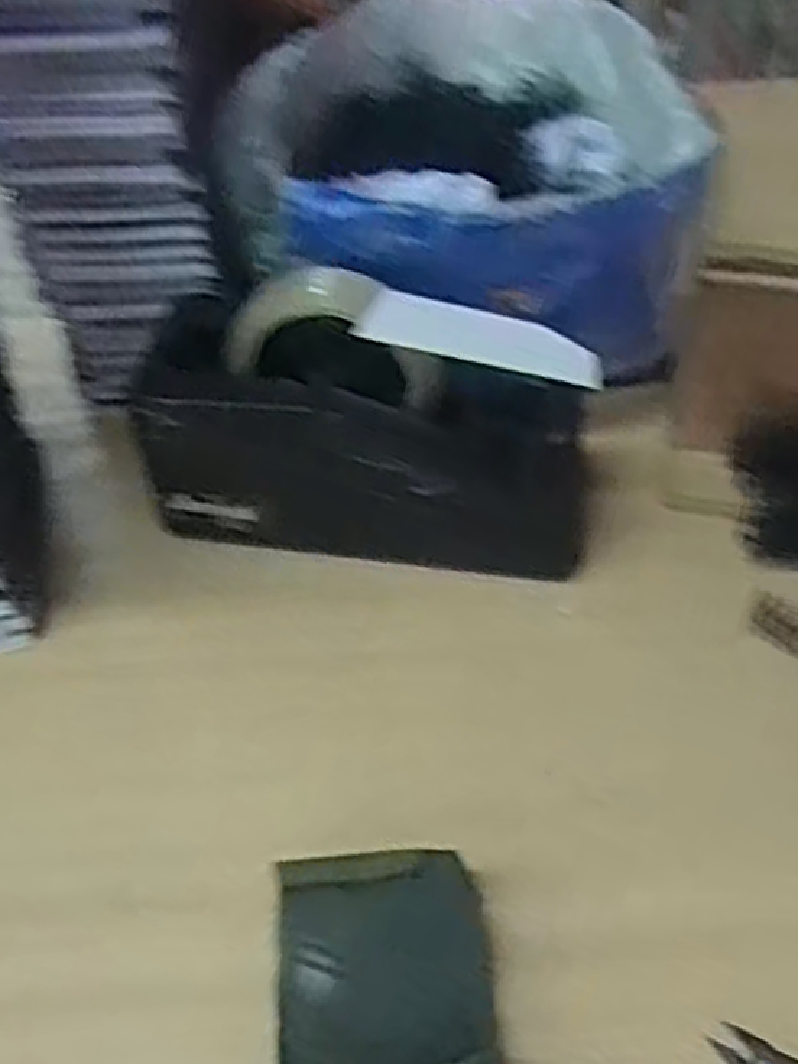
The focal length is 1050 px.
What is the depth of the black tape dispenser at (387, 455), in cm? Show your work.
Edges: (129, 411), (589, 473)
Physical span ≈ 21.0 cm
Apparent span = √((589 - 129)² + (473 - 411)²) = 464 px
Depth = focal length · physical span / apparent span = 1050 · 21.0 / 464 = 47.5 cm
